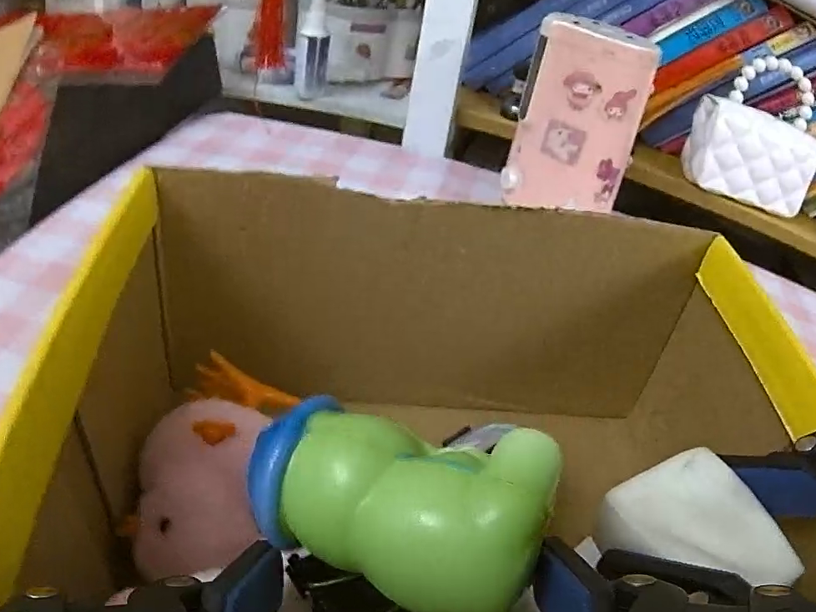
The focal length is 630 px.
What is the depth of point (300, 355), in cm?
26.4
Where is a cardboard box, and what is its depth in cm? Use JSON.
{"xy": [631, 340], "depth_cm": 26.9}
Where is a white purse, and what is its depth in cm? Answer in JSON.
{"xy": [742, 154], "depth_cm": 45.2}
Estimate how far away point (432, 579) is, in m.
0.118
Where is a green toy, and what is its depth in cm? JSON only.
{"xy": [445, 528], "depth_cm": 11.7}
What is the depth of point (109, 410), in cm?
17.7
